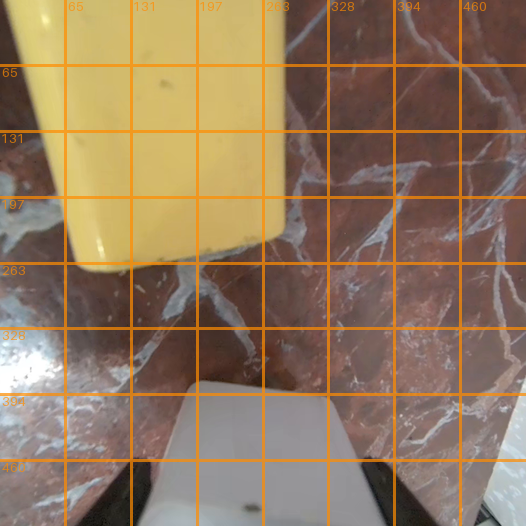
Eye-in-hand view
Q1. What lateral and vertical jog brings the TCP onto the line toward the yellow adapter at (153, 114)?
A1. Approximately 16 millimetres left and 83 millimetres up.

